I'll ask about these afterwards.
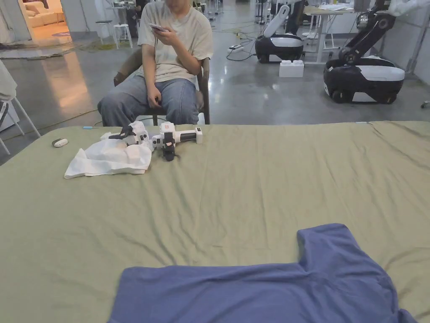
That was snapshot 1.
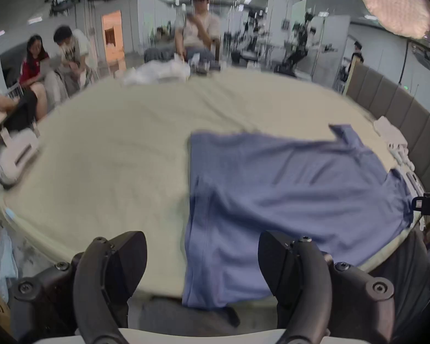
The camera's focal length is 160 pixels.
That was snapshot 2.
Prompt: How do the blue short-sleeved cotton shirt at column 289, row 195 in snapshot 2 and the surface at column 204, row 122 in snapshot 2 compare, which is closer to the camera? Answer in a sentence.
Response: The blue short-sleeved cotton shirt at column 289, row 195 in snapshot 2 is nearer the lens.

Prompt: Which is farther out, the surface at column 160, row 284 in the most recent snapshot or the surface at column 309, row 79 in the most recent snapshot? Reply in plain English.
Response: The surface at column 309, row 79 in the most recent snapshot.

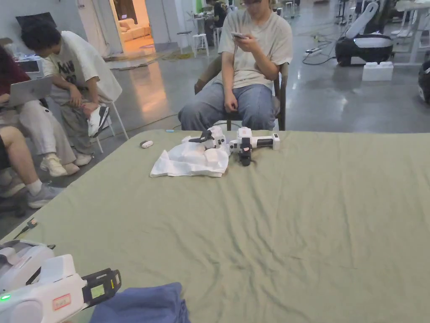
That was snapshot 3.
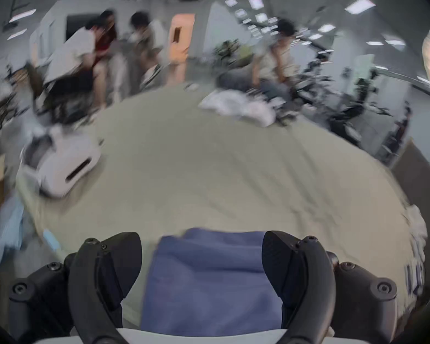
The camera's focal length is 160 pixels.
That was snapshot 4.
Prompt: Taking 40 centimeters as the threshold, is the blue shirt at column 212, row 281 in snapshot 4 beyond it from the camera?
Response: No.

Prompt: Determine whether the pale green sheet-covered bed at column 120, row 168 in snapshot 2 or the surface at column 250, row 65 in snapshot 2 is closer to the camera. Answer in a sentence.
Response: The pale green sheet-covered bed at column 120, row 168 in snapshot 2 is the nearer one.

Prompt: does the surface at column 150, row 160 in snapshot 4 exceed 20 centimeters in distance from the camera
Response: Yes.

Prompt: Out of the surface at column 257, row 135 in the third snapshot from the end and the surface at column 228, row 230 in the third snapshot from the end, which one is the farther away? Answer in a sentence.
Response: The farther one is the surface at column 257, row 135 in the third snapshot from the end.

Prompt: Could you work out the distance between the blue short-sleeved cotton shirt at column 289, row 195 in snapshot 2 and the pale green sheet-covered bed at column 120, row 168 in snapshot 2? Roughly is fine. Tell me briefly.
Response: Close to 30 centimeters.

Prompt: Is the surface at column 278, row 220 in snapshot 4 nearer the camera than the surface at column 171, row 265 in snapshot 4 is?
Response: No.

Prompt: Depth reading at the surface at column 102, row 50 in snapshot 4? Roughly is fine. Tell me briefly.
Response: Looks like 99 centimeters.

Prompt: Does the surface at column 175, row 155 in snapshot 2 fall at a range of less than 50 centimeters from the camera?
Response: Yes.

